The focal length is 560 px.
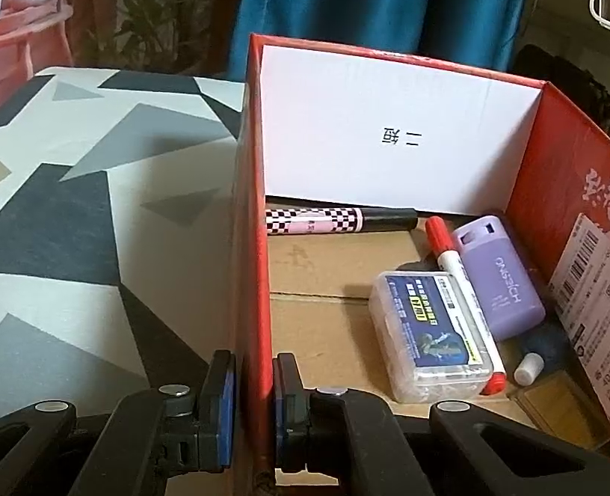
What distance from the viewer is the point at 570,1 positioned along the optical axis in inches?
45.51

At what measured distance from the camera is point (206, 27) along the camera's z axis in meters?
1.253

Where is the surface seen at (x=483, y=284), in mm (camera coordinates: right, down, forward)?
(116, 24, 349)

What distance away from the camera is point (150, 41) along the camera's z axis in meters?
1.136

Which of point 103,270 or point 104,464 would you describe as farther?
point 103,270

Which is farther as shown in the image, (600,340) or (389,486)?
(600,340)

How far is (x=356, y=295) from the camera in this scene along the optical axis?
349 mm

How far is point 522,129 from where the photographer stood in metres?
0.400

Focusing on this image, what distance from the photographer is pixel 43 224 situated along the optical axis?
356 millimetres

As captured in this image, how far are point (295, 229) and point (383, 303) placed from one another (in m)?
0.095

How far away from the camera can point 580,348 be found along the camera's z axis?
320 millimetres

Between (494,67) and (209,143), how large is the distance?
402 millimetres

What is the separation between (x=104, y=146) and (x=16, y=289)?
0.609ft

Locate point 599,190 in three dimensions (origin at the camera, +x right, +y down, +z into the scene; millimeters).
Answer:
(188, -35, 319)

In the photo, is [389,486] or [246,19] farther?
[246,19]

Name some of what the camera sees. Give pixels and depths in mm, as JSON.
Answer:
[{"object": "red box", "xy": [545, 205], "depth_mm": 378}]

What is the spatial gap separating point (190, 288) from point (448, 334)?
15.4cm

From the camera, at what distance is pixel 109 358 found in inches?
11.01
